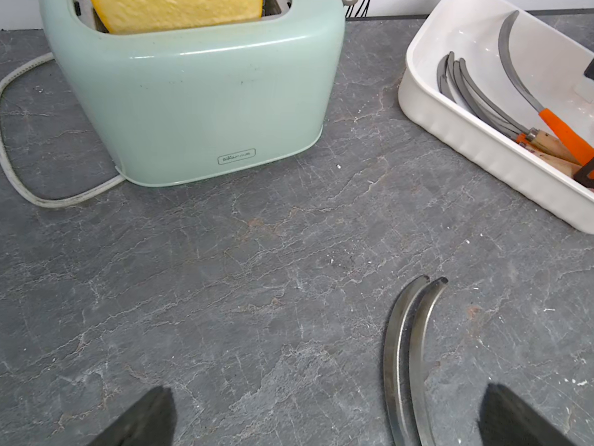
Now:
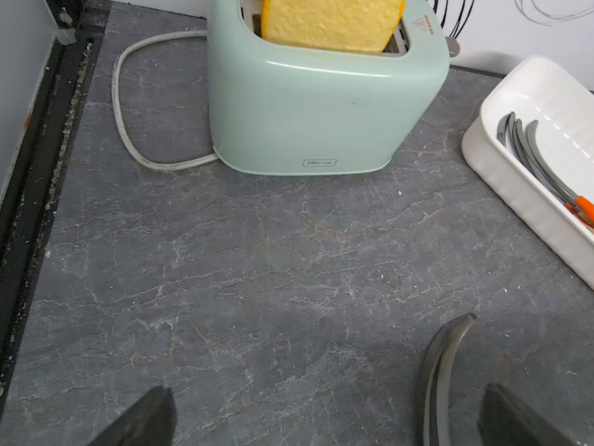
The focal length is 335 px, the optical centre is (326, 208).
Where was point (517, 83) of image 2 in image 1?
[444, 19]
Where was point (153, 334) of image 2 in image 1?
[81, 389]
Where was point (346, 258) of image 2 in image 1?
[289, 250]
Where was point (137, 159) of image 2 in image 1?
[32, 201]
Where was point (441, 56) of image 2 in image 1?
[333, 5]
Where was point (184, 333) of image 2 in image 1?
[117, 378]
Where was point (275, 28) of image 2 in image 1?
[118, 16]
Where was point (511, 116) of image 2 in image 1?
[450, 56]
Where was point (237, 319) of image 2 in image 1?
[176, 347]
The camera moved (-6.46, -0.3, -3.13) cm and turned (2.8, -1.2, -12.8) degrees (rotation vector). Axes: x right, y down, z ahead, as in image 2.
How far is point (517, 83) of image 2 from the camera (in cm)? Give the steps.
In image 1: (444, 19)
Lens distortion: small, but non-square pixels can throw off triangulation
Estimated depth ≈ 54.9 cm
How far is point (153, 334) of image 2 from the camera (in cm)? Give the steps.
In image 1: (81, 389)
Lens distortion: small, but non-square pixels can throw off triangulation
Estimated depth ≈ 30.3 cm
